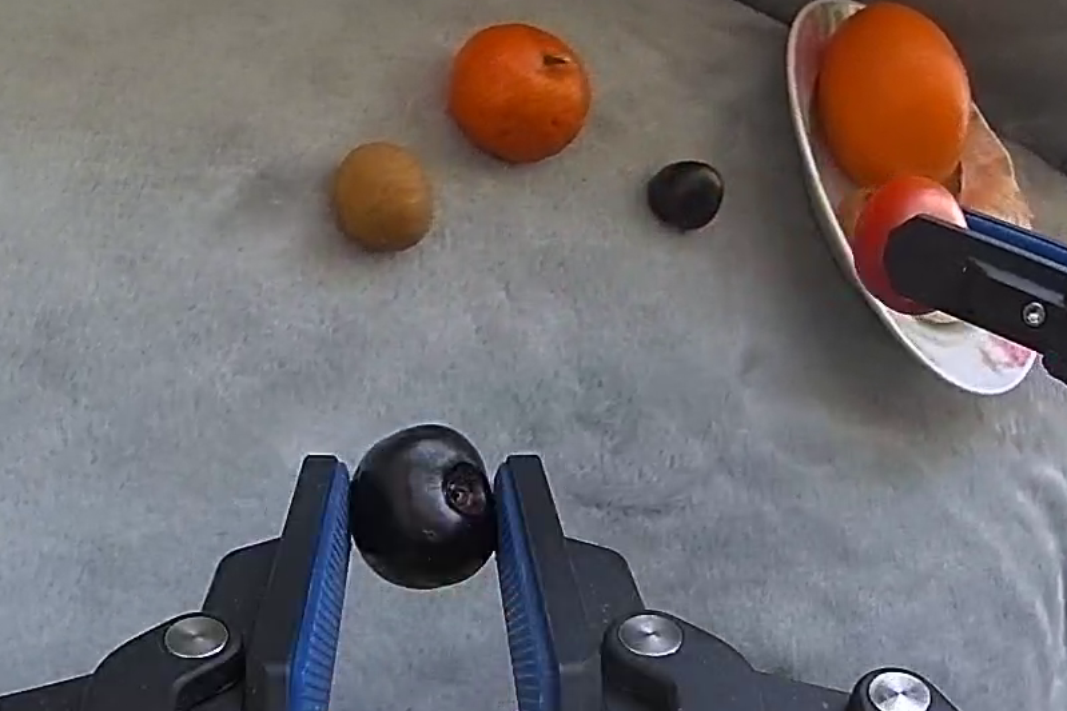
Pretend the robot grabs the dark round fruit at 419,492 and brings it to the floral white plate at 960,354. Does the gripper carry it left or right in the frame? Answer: right
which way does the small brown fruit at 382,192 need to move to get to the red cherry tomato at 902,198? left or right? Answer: right
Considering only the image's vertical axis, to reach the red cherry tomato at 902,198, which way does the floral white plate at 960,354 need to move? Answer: up
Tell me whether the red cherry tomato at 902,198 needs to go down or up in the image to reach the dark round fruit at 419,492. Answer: down
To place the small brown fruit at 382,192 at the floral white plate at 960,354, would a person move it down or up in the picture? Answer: down
